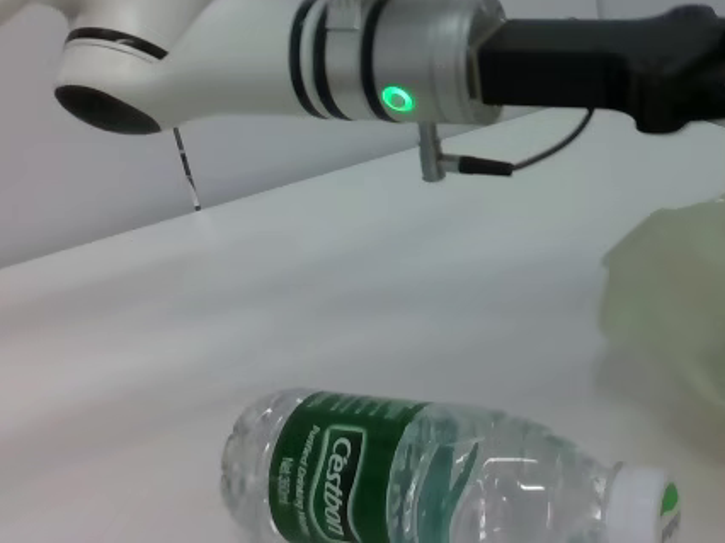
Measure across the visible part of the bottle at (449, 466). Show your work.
Real size ≈ 16.3 cm
Endpoints: (223, 466), (628, 466)
Size in the image = 628 - 223 = 405 px
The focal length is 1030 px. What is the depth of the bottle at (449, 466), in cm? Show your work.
Depth = focal length × real size / size in the image = 1030 × 16.3 / 405 = 41.5 cm
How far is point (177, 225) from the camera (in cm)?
84.4
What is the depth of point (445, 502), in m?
0.369
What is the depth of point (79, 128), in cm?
82.4
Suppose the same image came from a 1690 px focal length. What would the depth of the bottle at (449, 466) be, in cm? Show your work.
Depth = focal length × real size / size in the image = 1690 × 16.3 / 405 = 68.0 cm
